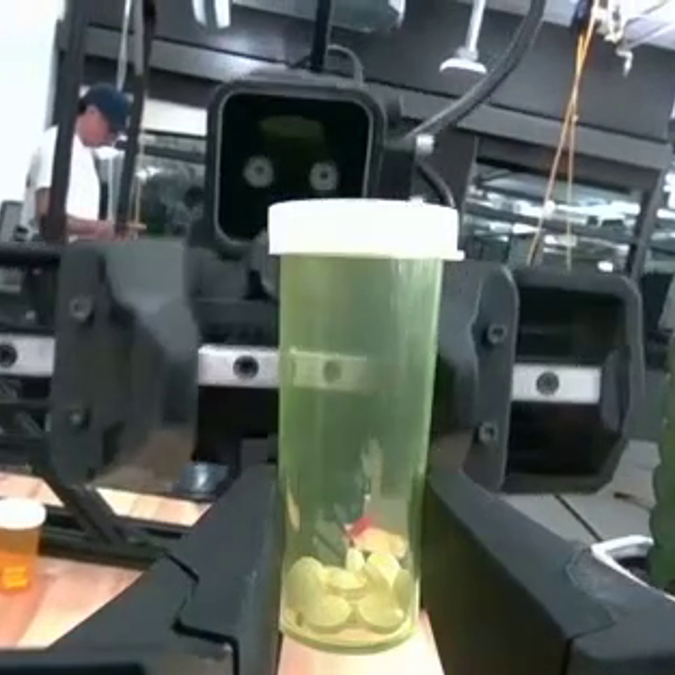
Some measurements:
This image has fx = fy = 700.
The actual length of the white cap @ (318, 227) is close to 25mm.
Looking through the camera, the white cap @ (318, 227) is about 89mm away.
